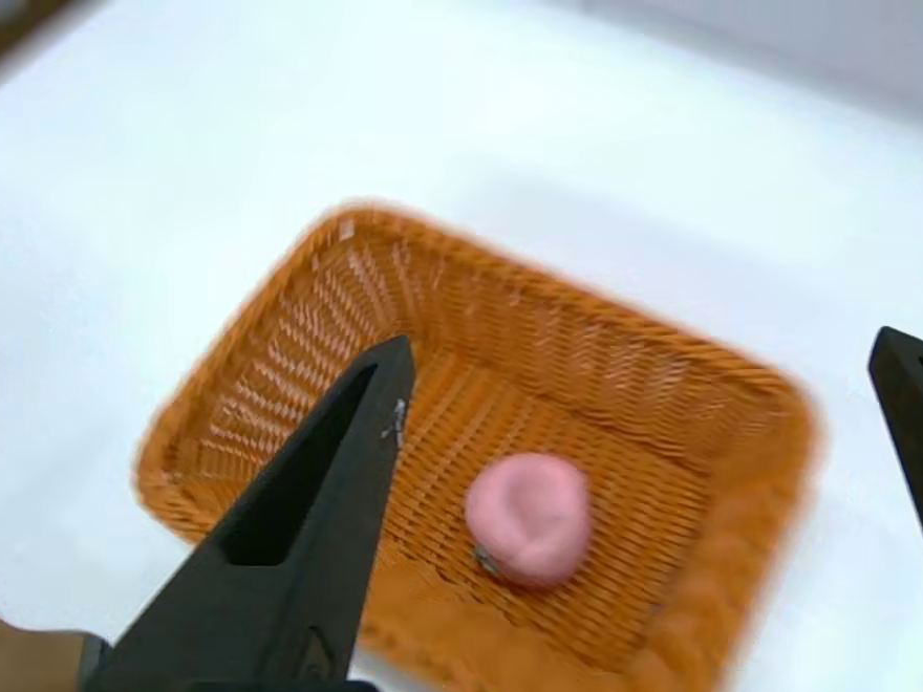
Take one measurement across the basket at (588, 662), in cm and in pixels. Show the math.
Actual size ≈ 32.8 cm
Edge pixels: (208, 355), (751, 601)
Size in pixels = √((751 - 208)² + (601 - 355)²) = 596 px
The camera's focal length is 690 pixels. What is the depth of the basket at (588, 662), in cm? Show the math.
Depth = focal length × actual size / size in pixels = 690 × 32.8 / 596 = 38.0 cm
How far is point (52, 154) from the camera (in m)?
0.564
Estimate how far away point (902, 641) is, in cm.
42.2
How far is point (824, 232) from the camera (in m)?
0.544
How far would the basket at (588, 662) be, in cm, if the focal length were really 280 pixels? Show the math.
Depth = focal length × actual size / size in pixels = 280 × 32.8 / 596 = 15.4 cm
